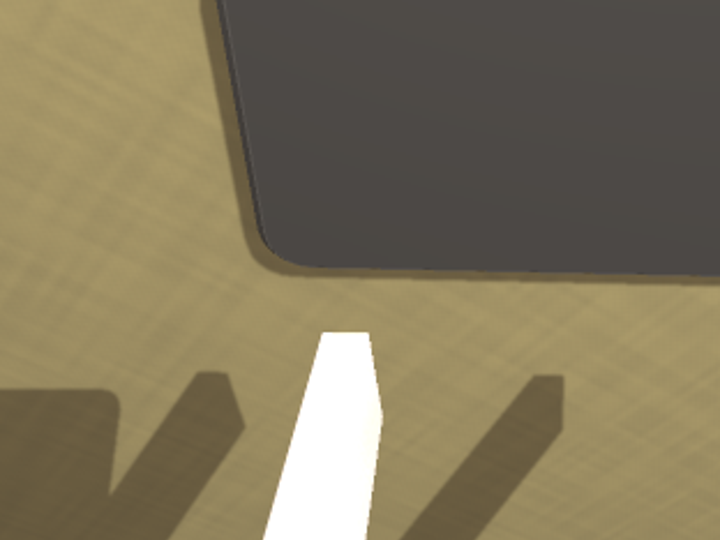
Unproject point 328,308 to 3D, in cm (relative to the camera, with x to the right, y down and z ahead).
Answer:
(-0.6, 0.8, 20.3)

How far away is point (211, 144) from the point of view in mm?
174

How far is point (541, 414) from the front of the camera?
222 millimetres

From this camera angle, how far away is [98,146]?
178 millimetres

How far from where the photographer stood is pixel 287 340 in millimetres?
212

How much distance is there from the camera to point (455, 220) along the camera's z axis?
0.17 meters

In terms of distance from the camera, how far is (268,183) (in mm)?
168

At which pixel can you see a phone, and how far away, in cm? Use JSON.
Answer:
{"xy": [670, 91], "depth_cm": 14.4}

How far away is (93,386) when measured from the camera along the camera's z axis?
0.754 feet

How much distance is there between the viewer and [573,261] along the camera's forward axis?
0.571 ft
